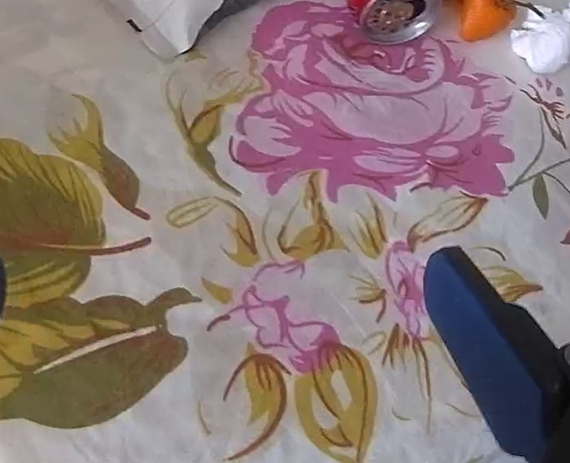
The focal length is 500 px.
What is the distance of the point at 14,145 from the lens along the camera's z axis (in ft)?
0.598

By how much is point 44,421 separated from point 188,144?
128 millimetres

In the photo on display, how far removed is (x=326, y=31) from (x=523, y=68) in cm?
14.6

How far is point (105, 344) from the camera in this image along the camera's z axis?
0.559ft

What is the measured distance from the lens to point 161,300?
0.183 m

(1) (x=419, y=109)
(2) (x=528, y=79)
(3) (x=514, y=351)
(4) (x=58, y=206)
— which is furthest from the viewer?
(2) (x=528, y=79)

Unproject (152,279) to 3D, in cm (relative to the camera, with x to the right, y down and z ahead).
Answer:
(-4.9, 1.9, 18.4)

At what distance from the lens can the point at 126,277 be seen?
0.181m

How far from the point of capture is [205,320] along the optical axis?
18.5 centimetres

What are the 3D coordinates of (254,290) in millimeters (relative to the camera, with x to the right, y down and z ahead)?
(-11, 23, 195)

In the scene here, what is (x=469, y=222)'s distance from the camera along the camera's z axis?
235 mm

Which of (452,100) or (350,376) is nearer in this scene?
(350,376)

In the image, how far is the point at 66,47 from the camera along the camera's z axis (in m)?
0.205

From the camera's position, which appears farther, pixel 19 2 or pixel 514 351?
pixel 19 2

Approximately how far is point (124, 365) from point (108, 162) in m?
0.083

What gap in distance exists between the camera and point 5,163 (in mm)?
179

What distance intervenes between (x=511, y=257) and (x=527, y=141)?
7.9 centimetres

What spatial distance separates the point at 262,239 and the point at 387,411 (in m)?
0.089

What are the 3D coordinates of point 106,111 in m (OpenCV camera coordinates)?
(-0.077, -0.050, 0.201)

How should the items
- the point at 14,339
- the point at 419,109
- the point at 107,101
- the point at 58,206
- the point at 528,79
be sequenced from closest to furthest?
the point at 14,339 → the point at 58,206 → the point at 107,101 → the point at 419,109 → the point at 528,79

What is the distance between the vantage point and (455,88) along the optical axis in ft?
0.876

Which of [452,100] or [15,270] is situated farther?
[452,100]

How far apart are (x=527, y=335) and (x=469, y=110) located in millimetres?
208
